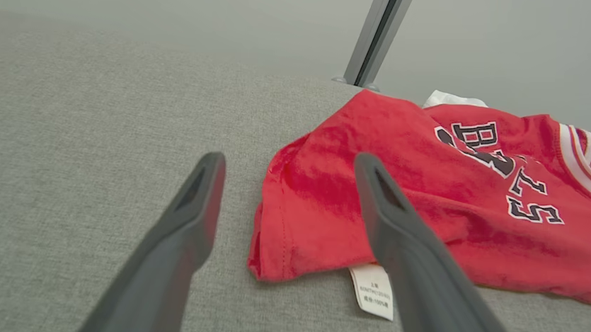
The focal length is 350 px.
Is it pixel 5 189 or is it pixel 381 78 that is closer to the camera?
pixel 5 189

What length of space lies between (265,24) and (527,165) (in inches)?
20.11

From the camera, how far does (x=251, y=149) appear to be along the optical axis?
270mm

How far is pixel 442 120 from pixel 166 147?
0.809ft

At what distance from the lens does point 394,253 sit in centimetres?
7.7

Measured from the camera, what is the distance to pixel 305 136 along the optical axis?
0.837 feet

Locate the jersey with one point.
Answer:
(416, 206)

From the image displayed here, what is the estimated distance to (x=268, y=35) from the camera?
0.667 metres

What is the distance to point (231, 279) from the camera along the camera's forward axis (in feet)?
0.618

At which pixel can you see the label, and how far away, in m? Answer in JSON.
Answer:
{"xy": [373, 291], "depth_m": 0.195}

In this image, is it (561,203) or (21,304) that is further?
(561,203)

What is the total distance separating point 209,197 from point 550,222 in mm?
317

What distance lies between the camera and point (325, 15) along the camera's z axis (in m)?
0.642

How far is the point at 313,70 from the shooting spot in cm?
71.7

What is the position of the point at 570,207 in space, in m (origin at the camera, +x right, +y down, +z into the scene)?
(0.257, 0.039, 0.315)

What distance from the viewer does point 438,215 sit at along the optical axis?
0.217 m

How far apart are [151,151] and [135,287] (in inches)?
7.66

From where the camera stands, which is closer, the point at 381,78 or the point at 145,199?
the point at 145,199

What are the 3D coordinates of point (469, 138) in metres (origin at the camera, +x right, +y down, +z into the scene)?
(0.173, -0.028, 0.339)
